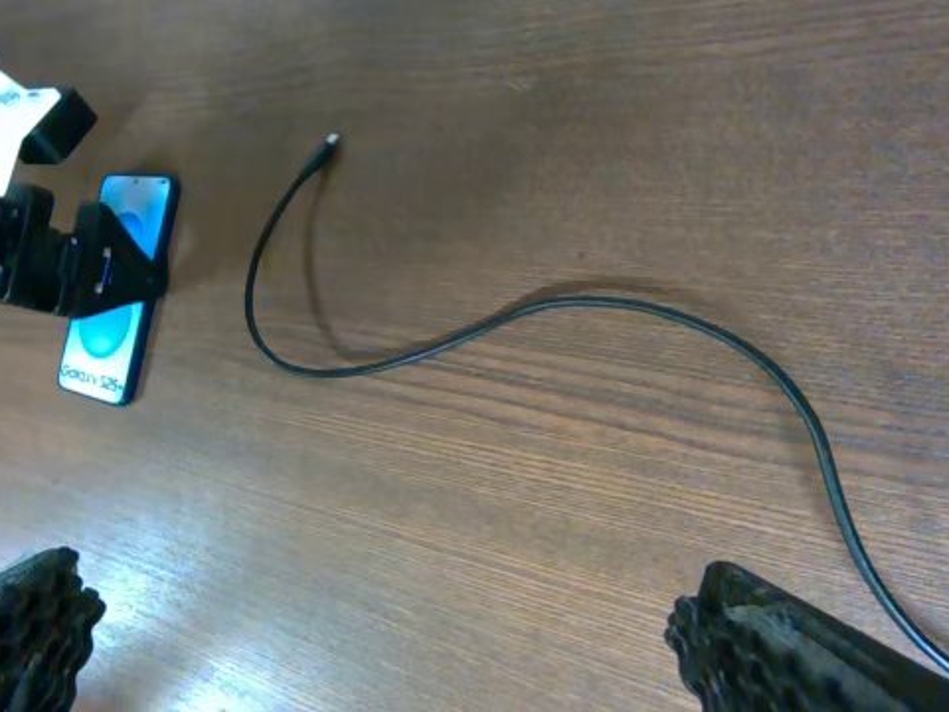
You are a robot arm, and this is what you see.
I need the approach-axis distance from the fingertips to the phone at (103, 355).
A) 68.5 centimetres B) 32.4 centimetres C) 144.8 centimetres D) 15.3 centimetres
Answer: B) 32.4 centimetres
Horizontal alignment with the phone at (103, 355) requires moving which way, left or right?
A) left B) right
Answer: A) left
